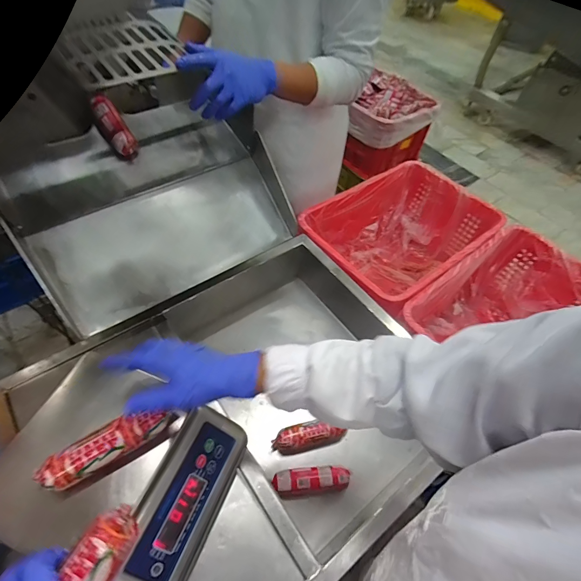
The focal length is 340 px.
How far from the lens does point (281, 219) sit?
0.728 meters

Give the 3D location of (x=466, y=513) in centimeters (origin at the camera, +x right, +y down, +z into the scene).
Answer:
(13.0, 16.4, 24.9)

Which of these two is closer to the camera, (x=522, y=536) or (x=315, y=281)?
(x=522, y=536)

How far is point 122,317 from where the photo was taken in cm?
60.3

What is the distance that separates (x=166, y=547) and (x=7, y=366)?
122.9 cm

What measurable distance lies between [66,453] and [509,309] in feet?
3.552

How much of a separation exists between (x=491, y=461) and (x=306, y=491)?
1.348 feet

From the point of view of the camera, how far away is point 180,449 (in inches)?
18.03

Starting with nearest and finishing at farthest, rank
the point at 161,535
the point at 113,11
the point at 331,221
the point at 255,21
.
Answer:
the point at 161,535
the point at 113,11
the point at 255,21
the point at 331,221

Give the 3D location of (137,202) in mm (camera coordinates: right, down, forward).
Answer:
(-283, -162, 625)

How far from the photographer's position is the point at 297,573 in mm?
460

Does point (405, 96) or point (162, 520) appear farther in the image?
point (405, 96)

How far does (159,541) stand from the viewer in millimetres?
415

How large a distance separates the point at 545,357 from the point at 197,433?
423 mm

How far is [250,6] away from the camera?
0.691 meters

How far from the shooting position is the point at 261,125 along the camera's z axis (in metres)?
0.825

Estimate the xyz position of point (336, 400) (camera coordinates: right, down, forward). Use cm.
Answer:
(4.9, 11.7, 35.9)

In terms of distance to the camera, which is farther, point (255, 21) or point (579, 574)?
point (255, 21)

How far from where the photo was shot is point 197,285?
667 millimetres

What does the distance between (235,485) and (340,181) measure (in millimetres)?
1251

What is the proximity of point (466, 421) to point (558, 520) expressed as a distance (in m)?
0.100

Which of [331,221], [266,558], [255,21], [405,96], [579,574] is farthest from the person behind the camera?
[405,96]

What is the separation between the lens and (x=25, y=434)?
431 mm
